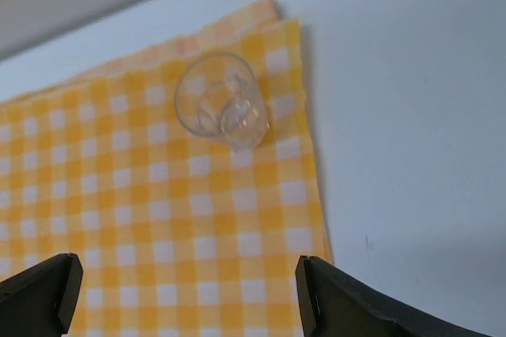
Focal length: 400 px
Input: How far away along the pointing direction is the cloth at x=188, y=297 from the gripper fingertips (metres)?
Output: 0.136 m.
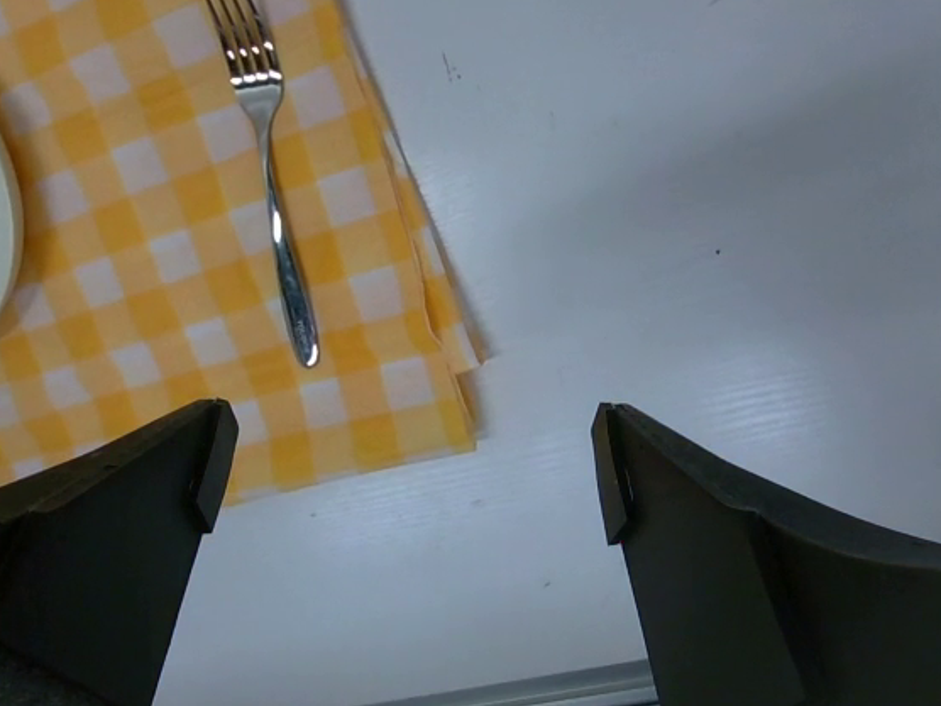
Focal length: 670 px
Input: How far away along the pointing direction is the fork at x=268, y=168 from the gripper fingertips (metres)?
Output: 0.196 m.
